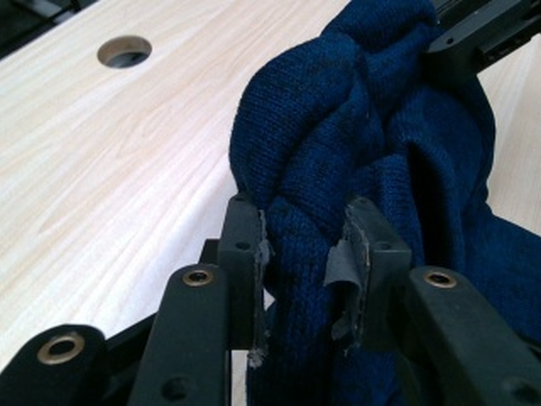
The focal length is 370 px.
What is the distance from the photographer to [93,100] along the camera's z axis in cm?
30.7

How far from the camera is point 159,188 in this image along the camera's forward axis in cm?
26.1

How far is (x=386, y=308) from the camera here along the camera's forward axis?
7.3 cm

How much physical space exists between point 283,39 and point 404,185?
0.303 metres

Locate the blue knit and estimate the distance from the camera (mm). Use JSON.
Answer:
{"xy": [301, 246], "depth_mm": 83}

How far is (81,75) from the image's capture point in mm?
325

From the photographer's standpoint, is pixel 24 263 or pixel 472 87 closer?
pixel 472 87

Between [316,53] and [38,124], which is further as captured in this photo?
[38,124]

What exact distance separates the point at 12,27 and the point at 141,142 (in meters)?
1.529

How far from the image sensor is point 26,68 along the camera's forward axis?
0.327 metres

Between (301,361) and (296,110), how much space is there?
0.057m

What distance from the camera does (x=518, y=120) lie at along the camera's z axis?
1.017 ft

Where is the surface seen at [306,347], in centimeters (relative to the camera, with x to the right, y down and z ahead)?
(0.8, 3.2, 8.1)

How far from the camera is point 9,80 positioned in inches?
12.53

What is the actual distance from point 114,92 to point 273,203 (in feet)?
0.913

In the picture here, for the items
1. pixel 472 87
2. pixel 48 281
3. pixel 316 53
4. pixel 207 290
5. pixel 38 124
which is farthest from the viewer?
pixel 38 124

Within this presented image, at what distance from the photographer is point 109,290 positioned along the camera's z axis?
0.220m

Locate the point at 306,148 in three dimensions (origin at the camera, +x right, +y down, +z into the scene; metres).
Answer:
(0.009, -0.013, 0.089)
